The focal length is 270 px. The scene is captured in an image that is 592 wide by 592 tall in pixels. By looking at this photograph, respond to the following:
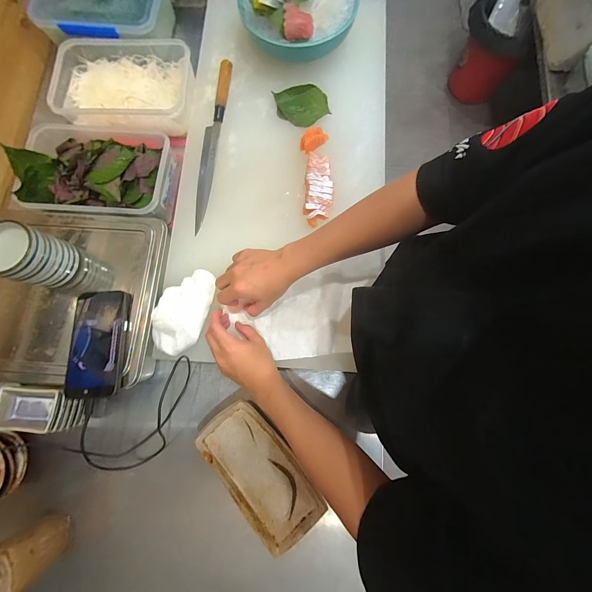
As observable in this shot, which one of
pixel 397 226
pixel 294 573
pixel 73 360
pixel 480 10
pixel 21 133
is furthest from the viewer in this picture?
pixel 480 10

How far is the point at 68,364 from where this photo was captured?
40.7cm

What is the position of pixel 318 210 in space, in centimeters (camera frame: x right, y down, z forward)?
(4.0, -15.5, 49.2)

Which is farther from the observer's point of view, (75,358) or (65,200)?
(65,200)

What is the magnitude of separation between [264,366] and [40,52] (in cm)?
89.2

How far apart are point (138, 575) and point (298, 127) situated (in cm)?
85.7

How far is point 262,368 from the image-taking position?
0.395m

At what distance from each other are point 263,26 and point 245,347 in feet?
1.908

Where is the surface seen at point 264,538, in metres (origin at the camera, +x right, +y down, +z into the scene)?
(-0.047, 0.366, 0.408)

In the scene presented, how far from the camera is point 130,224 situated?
0.469 m

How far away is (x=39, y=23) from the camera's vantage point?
21.25 inches

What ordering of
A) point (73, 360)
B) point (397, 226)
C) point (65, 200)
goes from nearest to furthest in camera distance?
point (397, 226)
point (73, 360)
point (65, 200)

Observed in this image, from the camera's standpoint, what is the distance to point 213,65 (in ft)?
1.904

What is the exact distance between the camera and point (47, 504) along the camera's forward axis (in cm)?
56.1

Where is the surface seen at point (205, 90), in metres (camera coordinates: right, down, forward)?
(-0.188, -0.427, 0.561)

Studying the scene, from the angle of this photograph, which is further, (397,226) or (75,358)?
(75,358)

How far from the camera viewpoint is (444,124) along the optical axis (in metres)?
1.548

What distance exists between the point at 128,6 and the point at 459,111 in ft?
5.520

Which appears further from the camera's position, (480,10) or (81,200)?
(480,10)

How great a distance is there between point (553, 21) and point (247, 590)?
195.8 cm

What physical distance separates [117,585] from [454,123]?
7.176ft

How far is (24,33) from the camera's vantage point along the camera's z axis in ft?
1.949

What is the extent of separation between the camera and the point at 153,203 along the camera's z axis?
1.538ft
